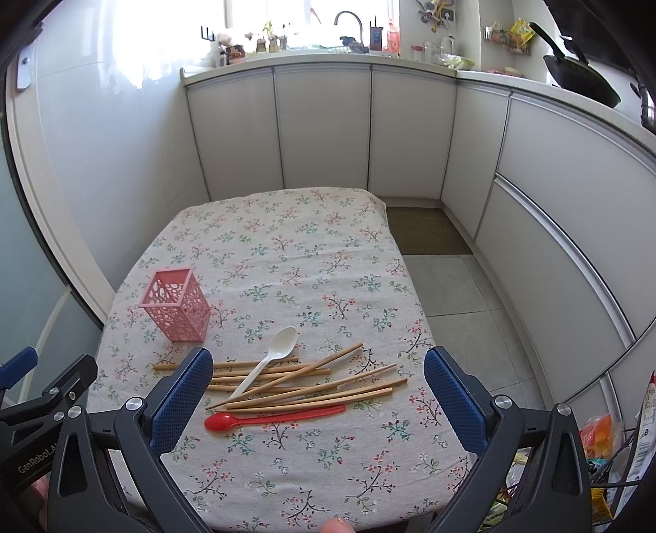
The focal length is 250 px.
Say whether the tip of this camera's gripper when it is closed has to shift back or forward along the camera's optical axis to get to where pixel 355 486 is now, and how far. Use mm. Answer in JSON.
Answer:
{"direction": "forward", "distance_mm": 90}

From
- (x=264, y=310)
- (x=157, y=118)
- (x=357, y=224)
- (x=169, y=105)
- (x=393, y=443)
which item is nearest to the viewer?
(x=393, y=443)

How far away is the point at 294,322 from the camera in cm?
40.0

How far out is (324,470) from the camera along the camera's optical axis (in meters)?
0.238

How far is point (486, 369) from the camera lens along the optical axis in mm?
617

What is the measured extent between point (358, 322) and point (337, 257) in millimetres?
163

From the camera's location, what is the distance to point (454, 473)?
211 mm

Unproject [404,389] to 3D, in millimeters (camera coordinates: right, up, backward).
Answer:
(116, -155, -310)

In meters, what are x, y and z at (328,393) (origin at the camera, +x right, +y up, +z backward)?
(0.011, -0.157, -0.314)

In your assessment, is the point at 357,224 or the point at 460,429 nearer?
the point at 460,429

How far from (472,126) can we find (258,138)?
93.7 cm

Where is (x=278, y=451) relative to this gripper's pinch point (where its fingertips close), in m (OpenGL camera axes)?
(-0.053, -0.181, -0.127)

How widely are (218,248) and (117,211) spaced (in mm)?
380

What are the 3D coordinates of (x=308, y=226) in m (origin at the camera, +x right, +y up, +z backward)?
(-0.028, 0.120, -0.593)

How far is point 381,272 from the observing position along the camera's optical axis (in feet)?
1.549

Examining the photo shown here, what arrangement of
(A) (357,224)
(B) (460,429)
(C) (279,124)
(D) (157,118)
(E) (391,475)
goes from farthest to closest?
(C) (279,124) > (D) (157,118) > (A) (357,224) > (E) (391,475) > (B) (460,429)

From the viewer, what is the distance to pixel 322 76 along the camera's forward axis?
0.793m

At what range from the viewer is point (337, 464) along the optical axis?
0.797 feet

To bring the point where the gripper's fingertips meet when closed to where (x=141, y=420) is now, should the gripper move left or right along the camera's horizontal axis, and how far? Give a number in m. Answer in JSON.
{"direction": "left", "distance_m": 0.058}

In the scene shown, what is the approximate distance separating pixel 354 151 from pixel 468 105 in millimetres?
579

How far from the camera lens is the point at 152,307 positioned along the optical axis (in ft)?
0.975

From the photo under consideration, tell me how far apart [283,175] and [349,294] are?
88.7 cm

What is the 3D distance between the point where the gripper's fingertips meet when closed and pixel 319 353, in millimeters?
242

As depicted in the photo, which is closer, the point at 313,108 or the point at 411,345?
the point at 411,345

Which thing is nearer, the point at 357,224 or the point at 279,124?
the point at 357,224

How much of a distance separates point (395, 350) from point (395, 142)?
3.280 ft

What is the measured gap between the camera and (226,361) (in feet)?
1.143
